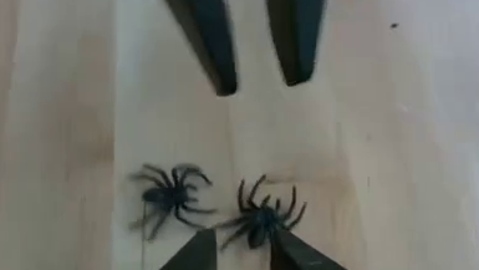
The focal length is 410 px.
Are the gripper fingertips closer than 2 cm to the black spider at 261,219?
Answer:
No.
